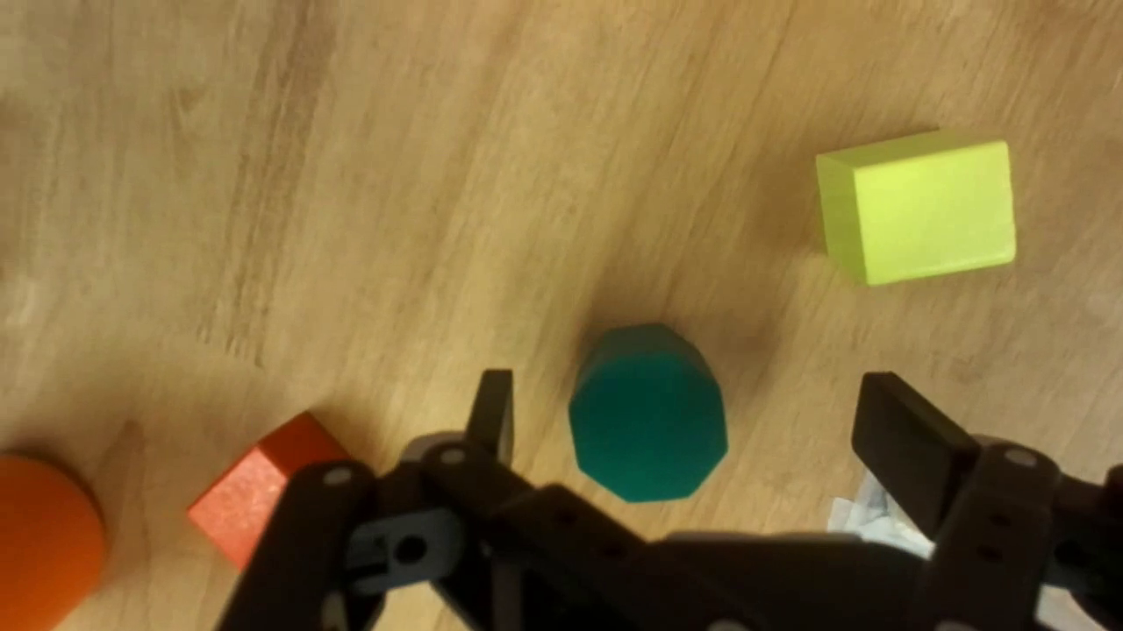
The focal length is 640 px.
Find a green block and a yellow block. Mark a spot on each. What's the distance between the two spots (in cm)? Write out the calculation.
Green block: at (649, 428), depth ≈ 15.0 cm
Yellow block: at (935, 209), depth ≈ 14.7 cm
Offset in the image plane ≈ 8.3 cm
Depth offset = 15.0 − 14.7 = 0.3 cm
Distance = √(offset in the image plane² + depth offset²) = √(8.3² + 0.3²) = 8.3 cm
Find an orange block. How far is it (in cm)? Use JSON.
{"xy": [249, 495], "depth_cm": 17.7}
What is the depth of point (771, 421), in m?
0.19
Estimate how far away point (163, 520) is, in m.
0.21
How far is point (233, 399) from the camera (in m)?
0.20
